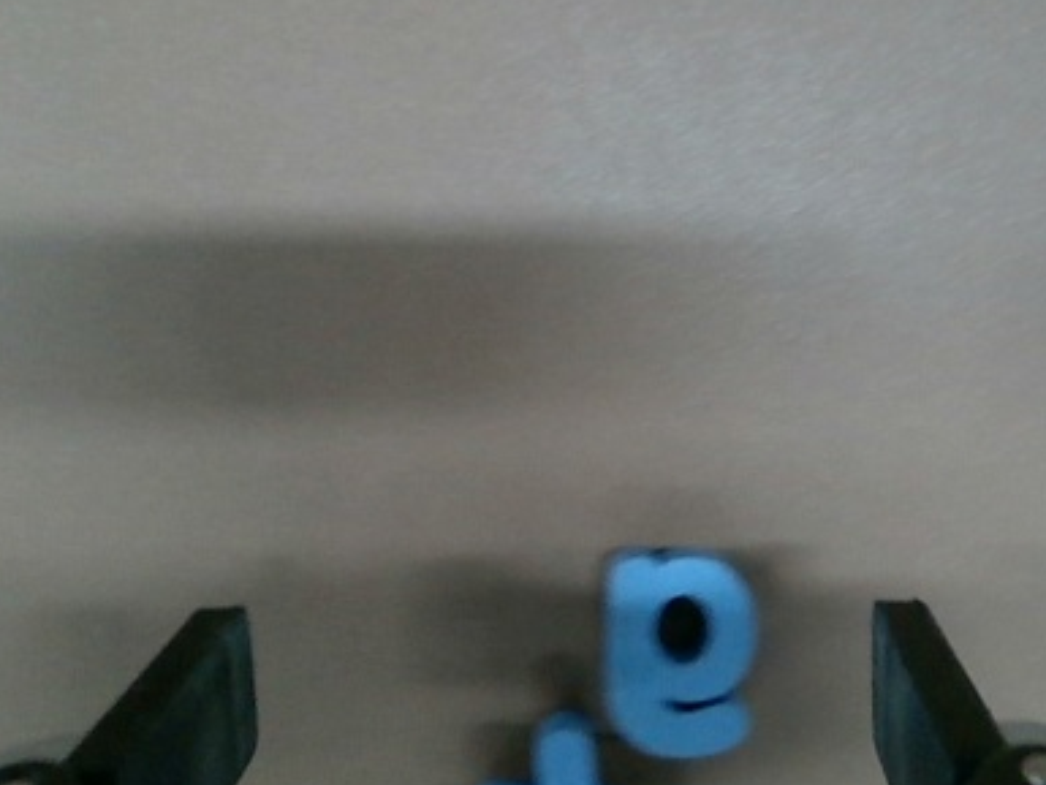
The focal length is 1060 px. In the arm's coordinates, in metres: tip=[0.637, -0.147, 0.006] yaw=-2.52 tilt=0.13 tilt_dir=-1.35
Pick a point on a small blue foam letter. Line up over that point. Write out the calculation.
Small blue foam letter: at (677, 612)
Spot straight below the gripper: (565, 594)
Gap right in the picture ≈ 0.018 m
Gap up in the picture ≈ -0.003 m
Picture right, in the arm's axes = (cos(yaw), sin(yaw)) = (cos(-2.52), sin(-2.52)) = (-0.813, -0.582)
Picture up, in the arm's axes = (-sin(yaw), cos(yaw)) = (0.582, -0.813)
Move = gap right × picture right + gap up × picture up = 0.018 × (-0.813, -0.582) + (-0.003) × (0.582, -0.813) = (-0.016, -0.008) m
Target = tip + move = (0.637, -0.147) + (-0.016, -0.008) = (0.621, -0.155) m
Length of the move = √((-0.016)² + (-0.008)²) = 0.018 m
Lined up before moving (within 0.02 m)? 0.018 < 0.02, so yes
